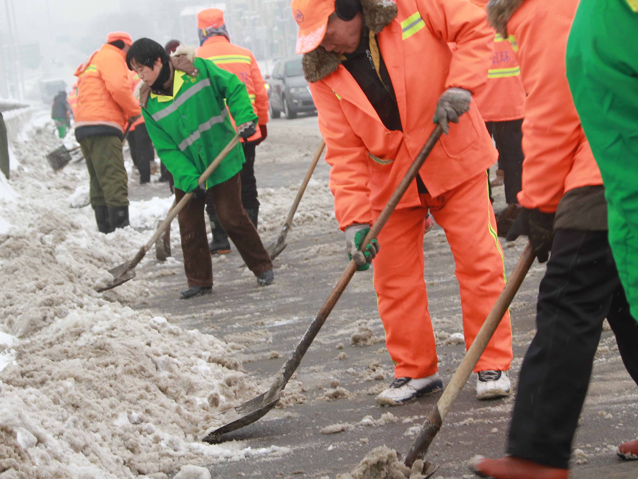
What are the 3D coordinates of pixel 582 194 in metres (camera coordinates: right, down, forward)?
(0.74, -0.13, 2.80)

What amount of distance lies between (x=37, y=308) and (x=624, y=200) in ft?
13.0

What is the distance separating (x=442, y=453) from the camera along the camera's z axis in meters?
3.54

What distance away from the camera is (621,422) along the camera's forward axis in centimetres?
357

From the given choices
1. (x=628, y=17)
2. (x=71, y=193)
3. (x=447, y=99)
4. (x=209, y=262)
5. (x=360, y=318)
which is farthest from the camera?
(x=71, y=193)

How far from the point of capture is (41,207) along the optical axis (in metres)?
9.61

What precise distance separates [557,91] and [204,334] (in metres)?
3.48

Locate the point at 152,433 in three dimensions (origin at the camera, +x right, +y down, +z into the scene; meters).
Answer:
(-0.66, 0.76, 3.91)

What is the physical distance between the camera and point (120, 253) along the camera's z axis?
898 centimetres

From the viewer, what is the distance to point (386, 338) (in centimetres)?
442

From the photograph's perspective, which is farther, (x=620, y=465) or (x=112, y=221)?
(x=112, y=221)

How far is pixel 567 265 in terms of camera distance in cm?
279

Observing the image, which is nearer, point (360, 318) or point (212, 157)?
point (360, 318)

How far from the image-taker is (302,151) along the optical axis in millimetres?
17312

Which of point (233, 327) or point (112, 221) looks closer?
point (233, 327)

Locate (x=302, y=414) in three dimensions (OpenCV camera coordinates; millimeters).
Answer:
(-71, 745, 4266)

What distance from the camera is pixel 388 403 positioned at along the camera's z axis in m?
4.18

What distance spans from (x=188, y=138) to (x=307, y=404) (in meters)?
3.44

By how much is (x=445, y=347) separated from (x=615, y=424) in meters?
1.48

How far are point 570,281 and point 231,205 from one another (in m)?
4.77

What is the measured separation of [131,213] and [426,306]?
7010 mm

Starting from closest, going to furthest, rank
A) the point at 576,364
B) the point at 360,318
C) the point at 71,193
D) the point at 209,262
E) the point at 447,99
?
the point at 576,364 < the point at 447,99 < the point at 360,318 < the point at 209,262 < the point at 71,193

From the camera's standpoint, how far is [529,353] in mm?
2924
